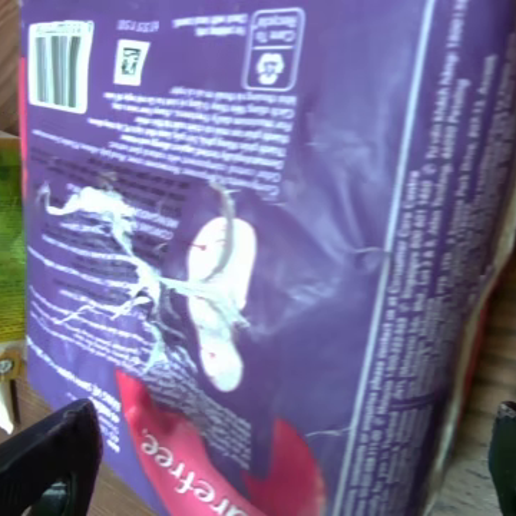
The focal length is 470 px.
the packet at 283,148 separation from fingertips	0.057 metres
